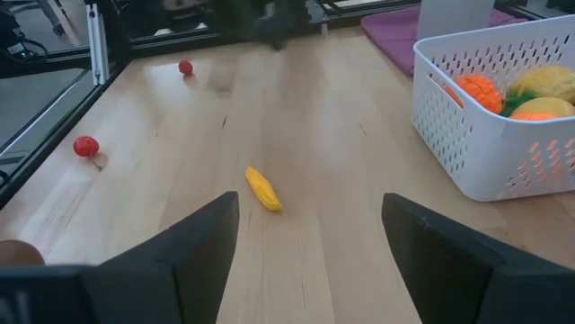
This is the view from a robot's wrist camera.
Prompt: How far to the side of the end effector does the yellow banana lie?
Options: left by 34 mm | right by 34 mm
Response: left by 34 mm

Prompt: Distance the end effector must still advance to come level with the yellow banana?
Options: 147 mm | 222 mm | 97 mm
Response: 147 mm

